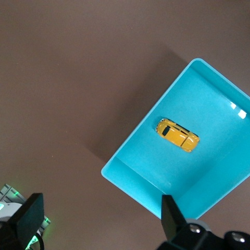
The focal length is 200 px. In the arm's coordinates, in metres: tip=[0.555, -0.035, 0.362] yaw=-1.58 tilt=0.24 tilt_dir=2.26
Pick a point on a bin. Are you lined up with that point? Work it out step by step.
Bin: at (142, 193)
Going straight down, the gripper lands at: (138, 110)
Gap right in the image: about 0.018 m
Gap up in the image: about -0.192 m
Image right, in the arm's axes = (cos(yaw), sin(yaw)) = (cos(-1.58), sin(-1.58)) = (-0.009, -1.000)
Image up, in the arm's axes = (-sin(yaw), cos(yaw)) = (1.000, -0.009)
Move = gap right * image right + gap up * image up = 0.018 * (-0.009, -1.000) + (-0.192) * (1.000, -0.009) = (-0.192, -0.016) m
New position = tip + move = (0.555, -0.035) + (-0.192, -0.016) = (0.363, -0.051) m
Distance to move = sqrt((-0.192)^2 + (-0.016)^2) = 0.193 m
Lined up (within 0.02 m)? 0.193 >= 0.02, so no
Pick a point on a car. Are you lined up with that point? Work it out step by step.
Car: at (177, 134)
Going straight down, the gripper lands at: (138, 110)
Gap right in the image: about 0.094 m
Gap up in the image: about -0.046 m
Image right, in the arm's axes = (cos(yaw), sin(yaw)) = (cos(-1.58), sin(-1.58)) = (-0.009, -1.000)
Image up, in the arm's axes = (-sin(yaw), cos(yaw)) = (1.000, -0.009)
Move = gap right * image right + gap up * image up = 0.094 * (-0.009, -1.000) + (-0.046) * (1.000, -0.009) = (-0.047, -0.094) m
New position = tip + move = (0.555, -0.035) + (-0.047, -0.094) = (0.508, -0.129) m
Distance to move = sqrt((-0.047)^2 + (-0.094)^2) = 0.105 m
Lined up (within 0.02 m)? 0.105 >= 0.02, so no
